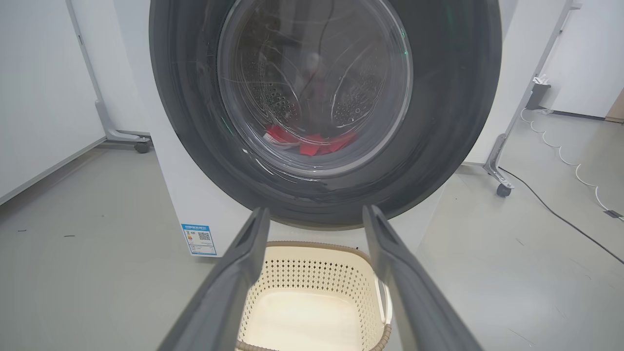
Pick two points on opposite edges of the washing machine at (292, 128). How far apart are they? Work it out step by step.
Real span ≈ 49.1 cm
Edges: (150, 128), (481, 128)
Span in pixels = 481 − 150 = 331 px
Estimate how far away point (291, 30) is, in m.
0.36
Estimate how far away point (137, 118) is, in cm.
85.7
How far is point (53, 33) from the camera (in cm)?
61.6
